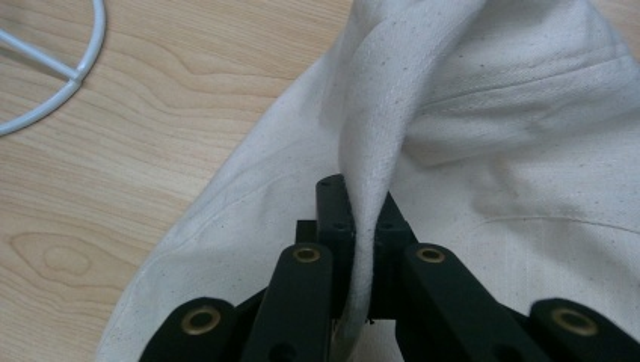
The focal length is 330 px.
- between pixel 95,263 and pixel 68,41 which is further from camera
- Pixel 68,41
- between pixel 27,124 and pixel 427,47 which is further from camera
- Pixel 27,124
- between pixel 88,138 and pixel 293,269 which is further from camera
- Pixel 88,138
